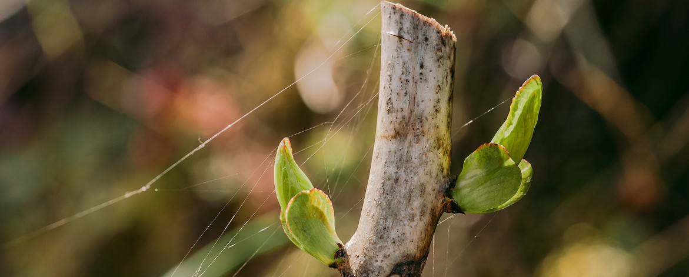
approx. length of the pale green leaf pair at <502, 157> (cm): 2
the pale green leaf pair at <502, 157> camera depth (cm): 8
